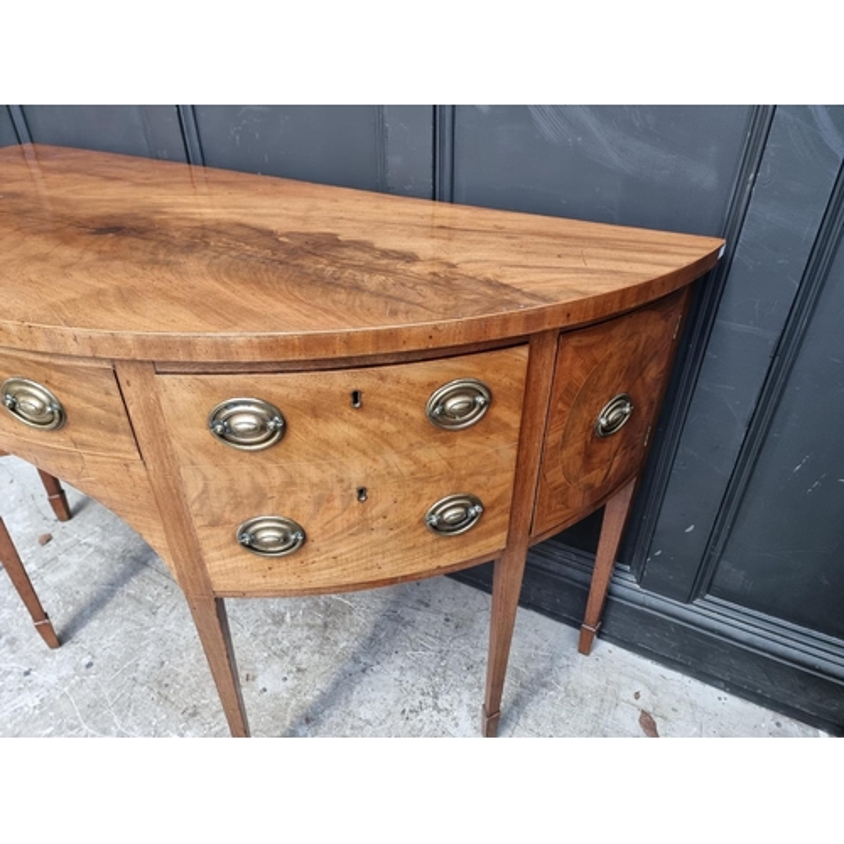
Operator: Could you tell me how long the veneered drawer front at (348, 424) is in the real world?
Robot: 0.408 m
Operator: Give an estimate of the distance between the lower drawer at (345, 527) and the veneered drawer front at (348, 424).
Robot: 0.157 m
